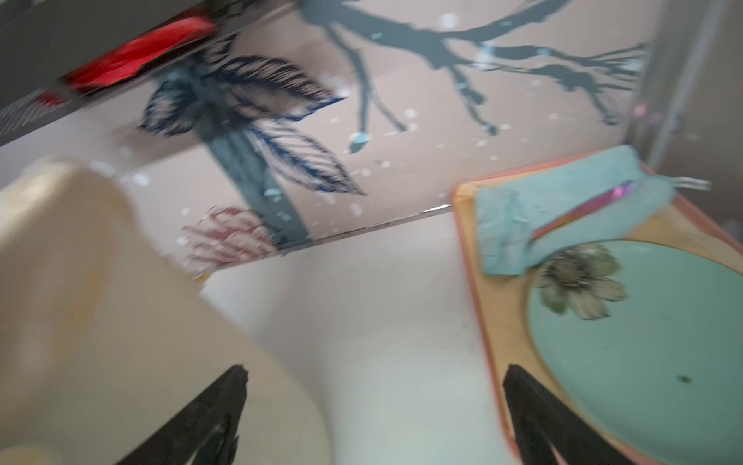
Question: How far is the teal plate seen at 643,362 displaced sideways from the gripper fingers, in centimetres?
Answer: Roughly 24.0 cm right for the teal plate seen at 643,362.

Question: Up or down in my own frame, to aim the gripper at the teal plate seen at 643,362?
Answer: To aim directly at the teal plate seen at 643,362, the end effector must shift, in its own frame, down.

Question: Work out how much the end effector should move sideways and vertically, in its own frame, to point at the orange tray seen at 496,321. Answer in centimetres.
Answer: The alignment correction needed for the orange tray seen at 496,321 in the end effector's frame is 13.7 cm right and 13.0 cm down.

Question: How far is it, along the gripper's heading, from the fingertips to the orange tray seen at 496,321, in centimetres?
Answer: 15.9 cm.

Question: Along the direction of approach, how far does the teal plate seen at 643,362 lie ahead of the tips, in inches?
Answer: Roughly 3.9 in ahead of the tips.

